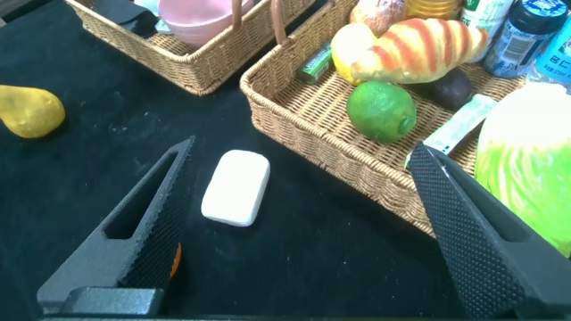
[request] Could you tell me the width of the bar?
[reply] About 6.2 cm
[request] Estimate how far from the lens the bar is.
[reply] About 32.2 cm
